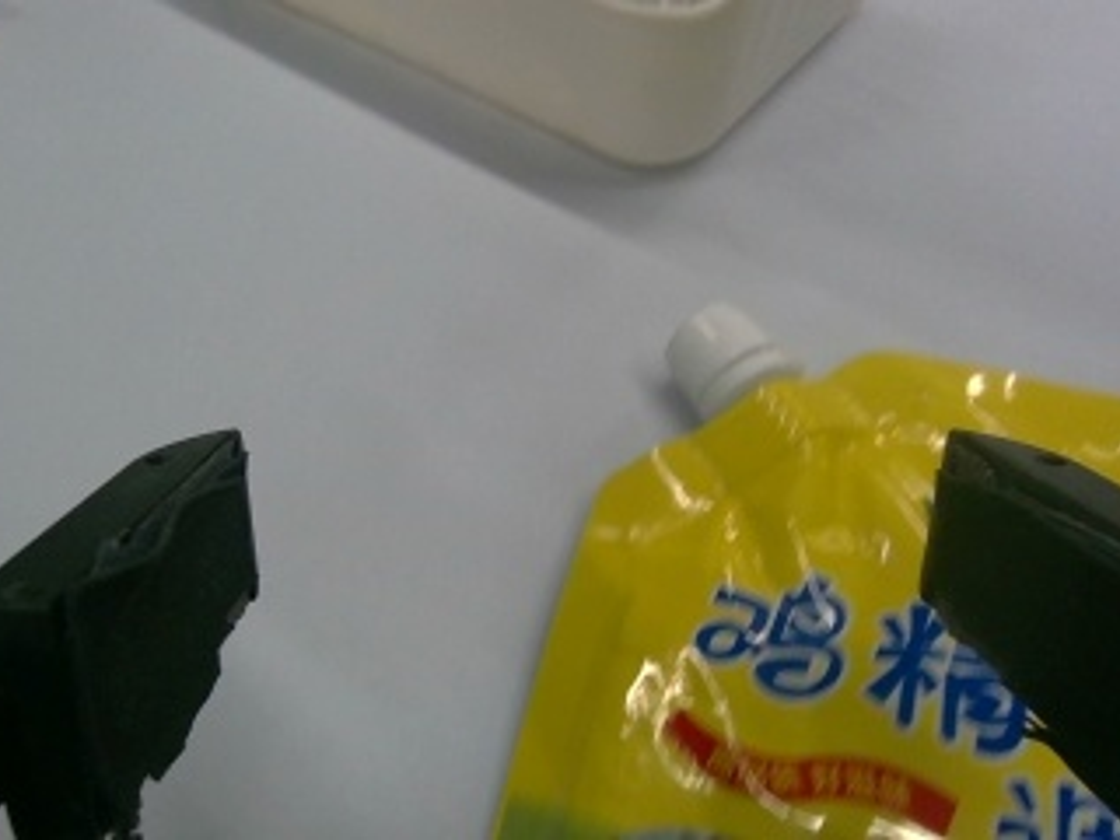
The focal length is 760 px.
Prompt: Please check if the white cap at pixel <726, 358>'s width goes beyond 3.9 cm. Write 1 for yes and 0 for no.
Response: 0

Prompt: What's the camera's distance to the white cap at pixel <726, 358>? Report lengths in centimeters.
Response: 15.4 cm.

Prompt: In this picture, how far from the camera is the yellow bag at pixel <764, 705>? Report lengths in centimeters.
Response: 11.6 cm.

